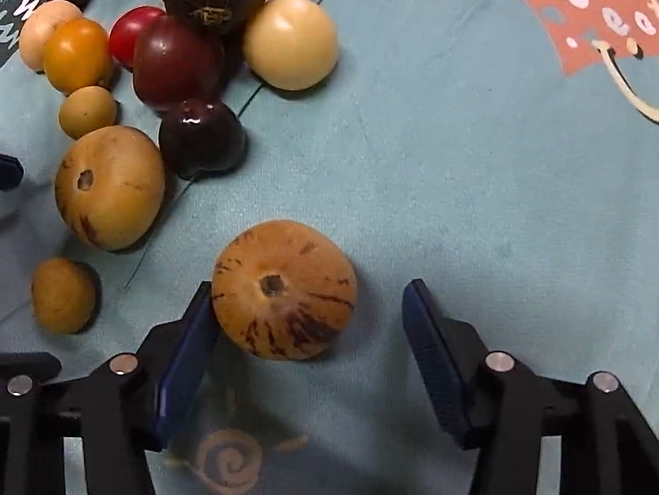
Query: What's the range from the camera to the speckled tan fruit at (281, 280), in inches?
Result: 3.8 inches
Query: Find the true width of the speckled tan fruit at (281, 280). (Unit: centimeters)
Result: 3.8 centimeters
